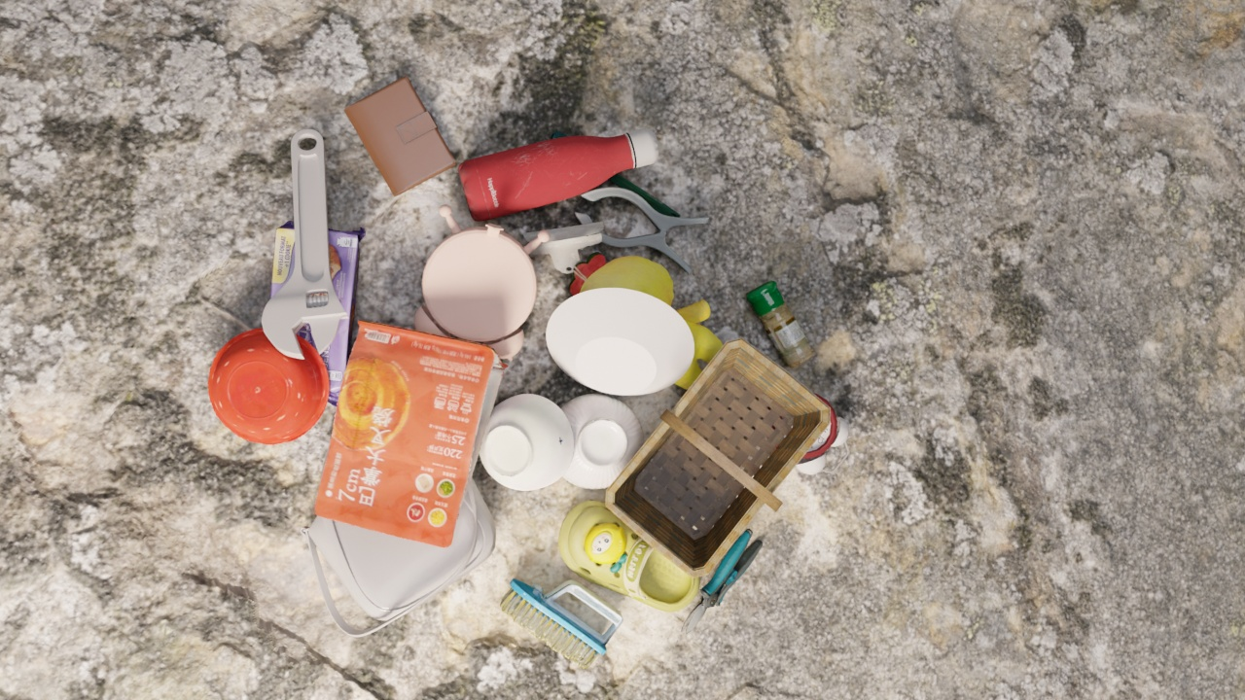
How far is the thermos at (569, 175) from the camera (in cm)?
106.5
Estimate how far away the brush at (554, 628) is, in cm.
105.2
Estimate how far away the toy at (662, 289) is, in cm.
107.4
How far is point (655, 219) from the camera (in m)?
1.088
